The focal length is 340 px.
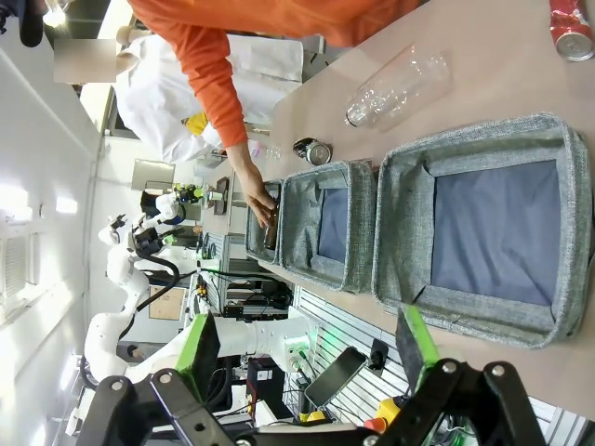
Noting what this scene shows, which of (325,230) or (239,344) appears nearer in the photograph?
(325,230)

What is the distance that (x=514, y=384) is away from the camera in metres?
0.080

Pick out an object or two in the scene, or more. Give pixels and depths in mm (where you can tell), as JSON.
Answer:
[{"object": "Can basket", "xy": [483, 136], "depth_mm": 319}, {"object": "red can", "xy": [571, 19]}, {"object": "black can", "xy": [313, 151], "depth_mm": 776}]

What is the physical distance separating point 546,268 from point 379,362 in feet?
1.774

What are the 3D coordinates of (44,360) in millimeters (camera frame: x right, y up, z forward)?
(-2765, -1433, 2711)

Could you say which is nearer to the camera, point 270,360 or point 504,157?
point 504,157

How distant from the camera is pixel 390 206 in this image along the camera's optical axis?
481 millimetres

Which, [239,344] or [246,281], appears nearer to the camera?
[239,344]

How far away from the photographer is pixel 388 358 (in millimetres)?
737

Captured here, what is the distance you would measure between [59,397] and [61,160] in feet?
9.507

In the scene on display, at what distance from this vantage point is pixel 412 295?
474mm

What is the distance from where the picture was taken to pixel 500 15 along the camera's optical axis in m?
0.347

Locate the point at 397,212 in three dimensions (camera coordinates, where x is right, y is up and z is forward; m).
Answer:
(0.149, 0.026, 0.490)

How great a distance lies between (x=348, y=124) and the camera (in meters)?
0.729

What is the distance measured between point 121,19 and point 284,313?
6274 millimetres

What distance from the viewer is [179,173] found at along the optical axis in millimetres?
5465

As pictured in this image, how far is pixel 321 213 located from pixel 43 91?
321.5 cm

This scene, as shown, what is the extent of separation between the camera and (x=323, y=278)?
0.673 metres
